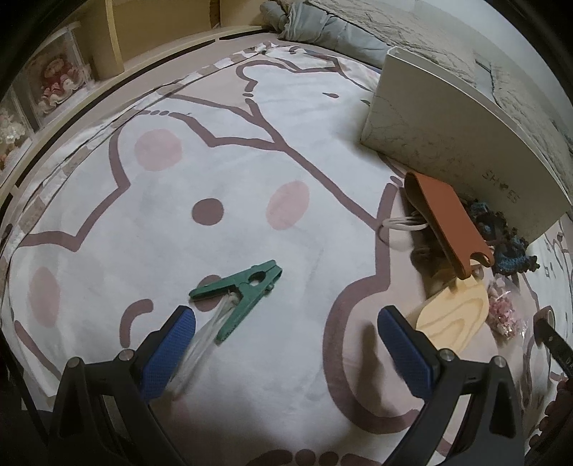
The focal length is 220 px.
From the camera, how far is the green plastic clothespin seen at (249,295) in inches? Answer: 4.3 inches
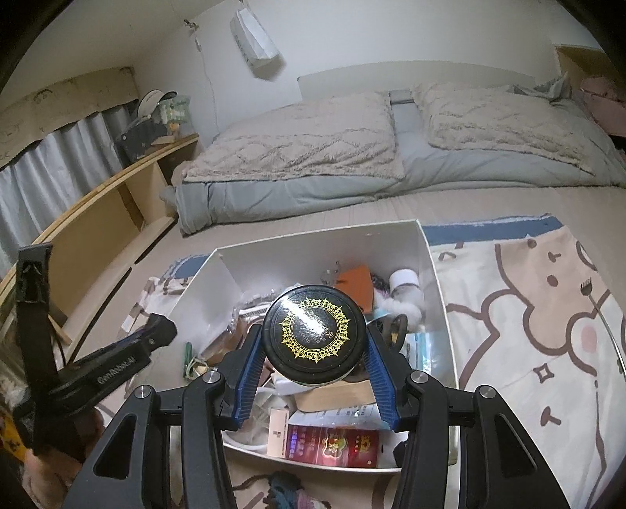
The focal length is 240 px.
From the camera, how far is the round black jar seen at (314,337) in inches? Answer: 4.0 inches
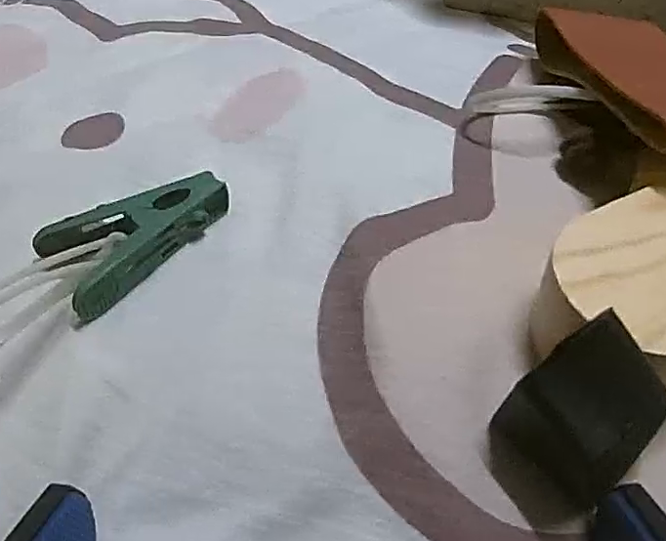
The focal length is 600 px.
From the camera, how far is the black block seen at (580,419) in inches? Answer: 3.7 inches
